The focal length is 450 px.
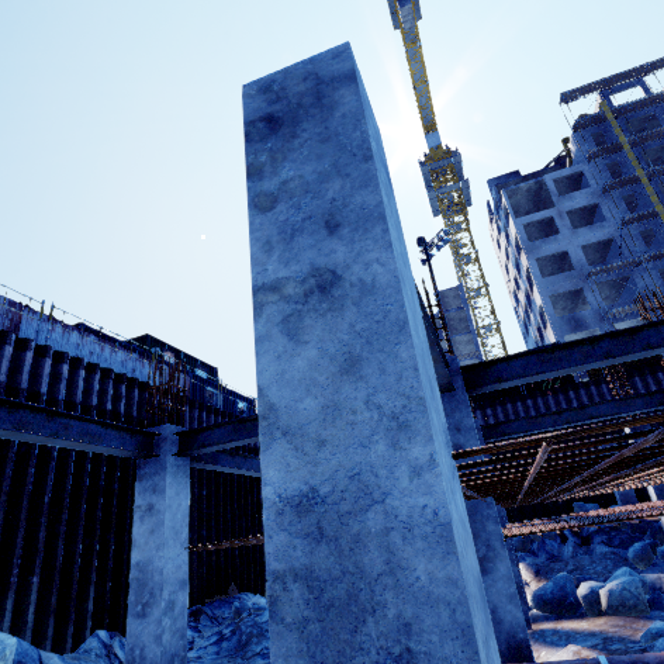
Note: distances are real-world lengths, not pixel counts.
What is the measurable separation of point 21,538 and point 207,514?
6.80 metres

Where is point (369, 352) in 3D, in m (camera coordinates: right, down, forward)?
(0.14, 0.07, 1.59)

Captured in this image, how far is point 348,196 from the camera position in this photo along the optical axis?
1.88 m

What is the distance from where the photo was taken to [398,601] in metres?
1.28

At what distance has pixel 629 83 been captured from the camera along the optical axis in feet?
144

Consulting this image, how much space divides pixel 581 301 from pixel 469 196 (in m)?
24.8

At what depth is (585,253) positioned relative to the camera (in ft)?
139

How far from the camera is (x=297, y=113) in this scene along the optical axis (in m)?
2.17

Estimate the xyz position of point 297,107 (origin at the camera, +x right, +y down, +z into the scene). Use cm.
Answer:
(-16, -109, 219)

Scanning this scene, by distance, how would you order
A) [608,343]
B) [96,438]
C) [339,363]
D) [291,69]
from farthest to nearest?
[96,438]
[608,343]
[291,69]
[339,363]

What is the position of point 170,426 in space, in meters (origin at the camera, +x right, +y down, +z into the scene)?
(-2.77, 1.64, 7.98)

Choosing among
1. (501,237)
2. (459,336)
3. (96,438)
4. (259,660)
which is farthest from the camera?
(459,336)

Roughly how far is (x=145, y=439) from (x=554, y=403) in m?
20.0

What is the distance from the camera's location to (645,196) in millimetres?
39418

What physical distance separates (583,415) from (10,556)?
12792 mm

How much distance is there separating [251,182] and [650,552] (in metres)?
17.6

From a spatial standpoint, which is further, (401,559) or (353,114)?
(353,114)

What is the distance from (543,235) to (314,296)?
5026 cm

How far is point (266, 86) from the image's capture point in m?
2.32

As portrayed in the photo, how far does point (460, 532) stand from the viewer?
4.78 feet

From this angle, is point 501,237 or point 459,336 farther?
point 459,336

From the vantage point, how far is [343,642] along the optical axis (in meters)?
1.29

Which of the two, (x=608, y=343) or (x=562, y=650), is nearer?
(x=608, y=343)
